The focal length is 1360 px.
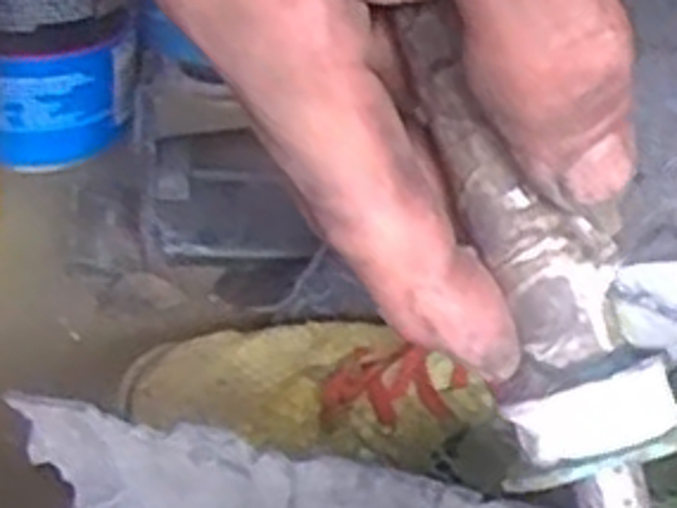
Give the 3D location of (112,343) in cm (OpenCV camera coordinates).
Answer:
(-9.3, 3.7, 55.7)

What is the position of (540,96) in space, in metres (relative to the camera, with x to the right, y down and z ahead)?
(0.030, -0.023, 0.203)

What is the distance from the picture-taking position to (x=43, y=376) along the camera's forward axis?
21.02 inches

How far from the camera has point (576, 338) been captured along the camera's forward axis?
232 millimetres

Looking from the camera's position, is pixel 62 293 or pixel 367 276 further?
pixel 62 293

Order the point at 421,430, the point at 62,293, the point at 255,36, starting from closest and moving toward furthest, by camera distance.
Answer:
the point at 255,36 < the point at 421,430 < the point at 62,293

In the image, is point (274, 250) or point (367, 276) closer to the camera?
point (367, 276)

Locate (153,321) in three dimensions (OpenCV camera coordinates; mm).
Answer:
(-78, 29, 570)

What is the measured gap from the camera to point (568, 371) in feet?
0.756

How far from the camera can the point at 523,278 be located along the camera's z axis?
23.3 cm

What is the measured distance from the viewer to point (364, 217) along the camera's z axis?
8.47 inches

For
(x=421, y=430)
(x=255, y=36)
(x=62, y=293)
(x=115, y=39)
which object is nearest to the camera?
(x=255, y=36)

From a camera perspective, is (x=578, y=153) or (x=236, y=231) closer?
(x=578, y=153)

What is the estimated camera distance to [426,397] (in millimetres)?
451

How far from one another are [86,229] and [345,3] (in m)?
0.402

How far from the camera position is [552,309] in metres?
0.232

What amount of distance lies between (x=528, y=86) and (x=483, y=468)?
0.257 meters

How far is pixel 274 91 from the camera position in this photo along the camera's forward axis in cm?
20.7

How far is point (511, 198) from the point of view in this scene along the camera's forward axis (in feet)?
0.762

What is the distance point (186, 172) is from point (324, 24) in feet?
1.282

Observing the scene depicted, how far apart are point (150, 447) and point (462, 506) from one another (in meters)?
0.079

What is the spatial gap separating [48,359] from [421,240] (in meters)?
0.352

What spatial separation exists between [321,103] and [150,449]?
0.437 feet
